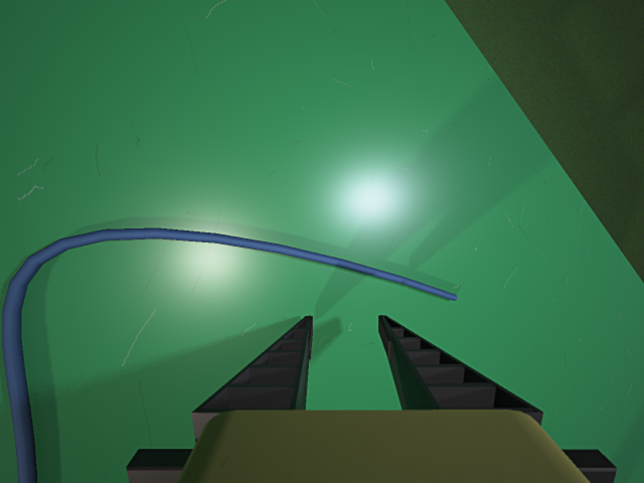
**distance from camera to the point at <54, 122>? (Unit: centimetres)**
11.2 centimetres

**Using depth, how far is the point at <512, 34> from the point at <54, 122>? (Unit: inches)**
85.4 inches

